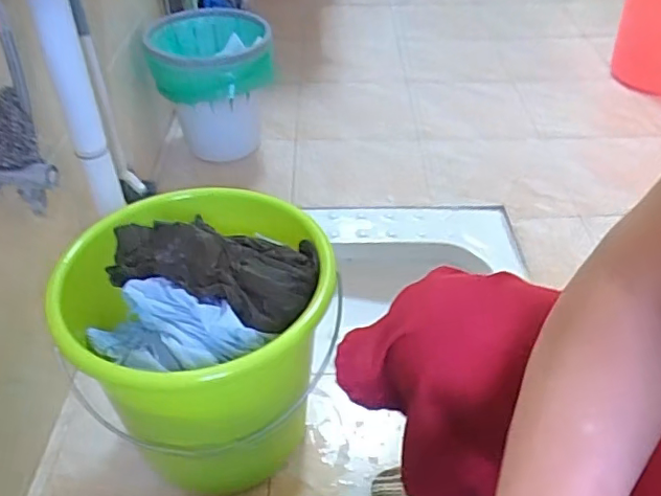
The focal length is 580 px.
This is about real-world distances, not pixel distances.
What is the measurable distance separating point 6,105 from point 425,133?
0.978 meters

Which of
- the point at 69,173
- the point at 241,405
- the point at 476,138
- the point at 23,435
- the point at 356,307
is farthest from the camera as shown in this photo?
the point at 476,138

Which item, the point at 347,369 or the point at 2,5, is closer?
the point at 347,369

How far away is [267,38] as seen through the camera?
1.175 m

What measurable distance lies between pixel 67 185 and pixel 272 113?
22.13 inches

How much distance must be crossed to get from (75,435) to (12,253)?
27.1 centimetres

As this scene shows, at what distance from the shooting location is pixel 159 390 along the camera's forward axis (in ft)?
1.810

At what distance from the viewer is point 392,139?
4.633 ft

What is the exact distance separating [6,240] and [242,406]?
1.206ft

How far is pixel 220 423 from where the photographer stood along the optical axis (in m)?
0.628

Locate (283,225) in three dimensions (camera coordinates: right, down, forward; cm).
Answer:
(-5.9, -2.9, 74.4)

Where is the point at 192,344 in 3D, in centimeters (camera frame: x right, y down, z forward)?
(-14.6, 10.3, 61.9)

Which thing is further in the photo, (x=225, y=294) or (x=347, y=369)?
(x=225, y=294)

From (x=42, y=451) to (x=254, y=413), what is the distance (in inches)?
13.49

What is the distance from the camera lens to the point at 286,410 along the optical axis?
2.169 feet

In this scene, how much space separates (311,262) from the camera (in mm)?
689

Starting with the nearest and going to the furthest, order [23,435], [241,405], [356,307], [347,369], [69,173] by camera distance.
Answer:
[347,369], [241,405], [23,435], [69,173], [356,307]

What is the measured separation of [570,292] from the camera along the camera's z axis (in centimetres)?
35.0

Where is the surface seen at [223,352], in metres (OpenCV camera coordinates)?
(-0.115, 0.112, 0.628)

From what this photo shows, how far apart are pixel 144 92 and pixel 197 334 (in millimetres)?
750

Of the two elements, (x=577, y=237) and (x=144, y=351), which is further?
(x=577, y=237)

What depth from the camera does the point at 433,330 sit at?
0.400 meters

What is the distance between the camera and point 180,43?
4.159 ft
